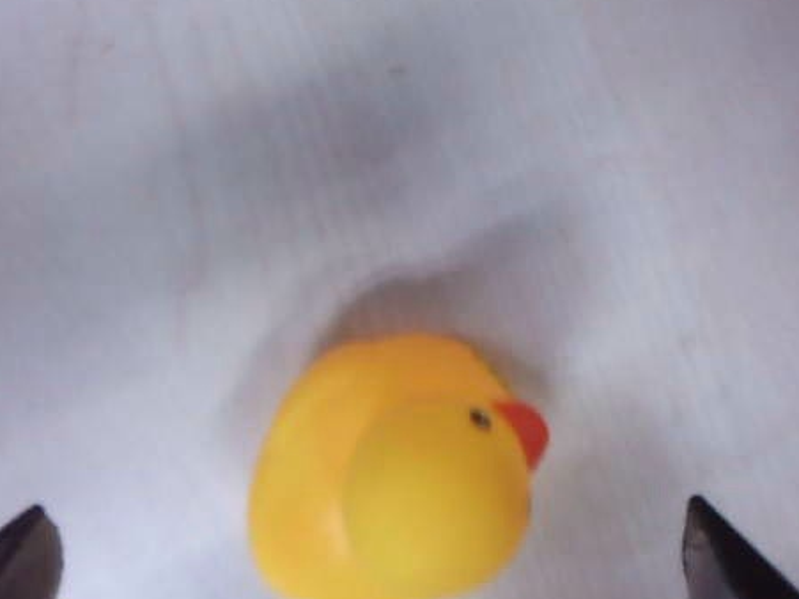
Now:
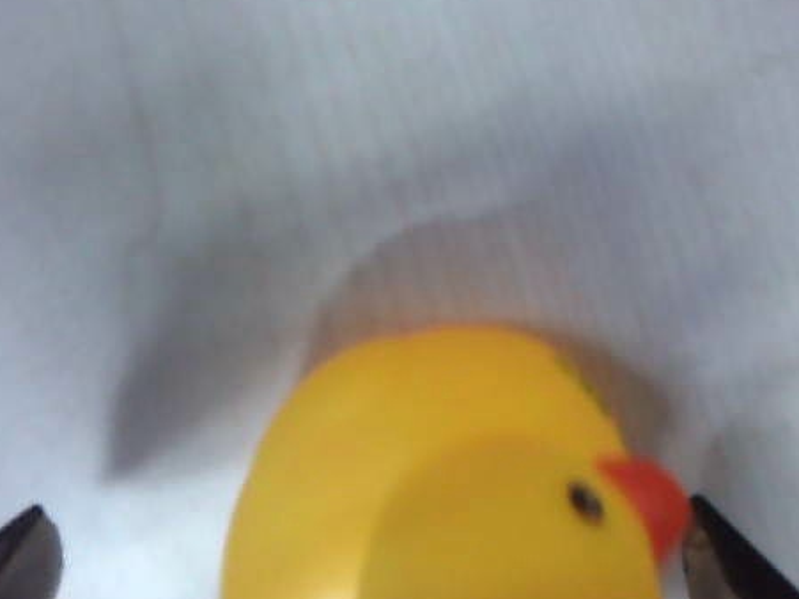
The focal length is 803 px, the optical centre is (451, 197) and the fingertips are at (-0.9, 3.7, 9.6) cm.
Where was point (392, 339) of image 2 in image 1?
[364, 343]
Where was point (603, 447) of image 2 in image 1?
[496, 396]
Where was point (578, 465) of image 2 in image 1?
[478, 401]
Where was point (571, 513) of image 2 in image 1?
[471, 424]
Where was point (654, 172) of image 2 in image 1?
[537, 233]
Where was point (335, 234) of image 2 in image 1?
[325, 279]
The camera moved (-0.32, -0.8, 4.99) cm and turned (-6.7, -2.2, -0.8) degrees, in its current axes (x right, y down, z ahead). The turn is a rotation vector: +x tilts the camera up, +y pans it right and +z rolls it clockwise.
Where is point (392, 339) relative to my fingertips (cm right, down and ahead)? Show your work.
Same point in image 1: (364, 343)
Lens distortion: small
Corrected for the turn = (364, 343) rotated by (6.7, 2.2, 0.8) degrees = (395, 246)
Disparity in y = 246 - 339 = -93 px
Pixels from centre = 246 - 197 = 49 px
Depth = (focal length * move down - pixels from centre * move ahead) / disparity = (803 * (-0.8) - 49 * 4.99) / (-93) = (-642.4 - 244.51) / (-93) = -886.91 / (-93) = 9.5 cm
Right of the camera = (x - centre x) * depth / focal length = (392 - 451) * 9.5 / 803 = -0.7 cm
Down from the camera = (y - centre y) * depth / focal length = (339 - 197) * 9.5 / 803 = 1.7 cm
Offset = (right, down, depth) - fingertips = (-0.7, 1.7, 9.5) - (-0.9, 3.7, 9.6) = (0.2, -2.0, -0.1) cm
Between the fingers? maybe
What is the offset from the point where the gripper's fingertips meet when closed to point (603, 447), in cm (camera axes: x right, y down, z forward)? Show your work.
Same point in image 1: (496, 396)
Lens distortion: small
Corrected for the turn = (496, 396) rotated by (6.7, 2.2, 0.8) degrees = (524, 300)
Disparity in y = 300 - 447 = -147 px
Pixels from centre = 300 - 197 = 103 px
Depth = (focal length * move down - pixels from centre * move ahead) / disparity = (803 * (-0.8) - 103 * 4.99) / (-147) = (-642.4 - 513.97) / (-147) = -1156.37 / (-147) = 7.9 cm
Right of the camera = (x - centre x) * depth / focal length = (603 - 451) * 7.9 / 803 = 1.5 cm
Down from the camera = (y - centre y) * depth / focal length = (447 - 197) * 7.9 / 803 = 2.5 cm
Offset = (right, down, depth) - fingertips = (1.5, 2.5, 7.9) - (-0.9, 3.7, 9.6) = (2.4, -1.2, -1.7) cm
Between the fingers? no
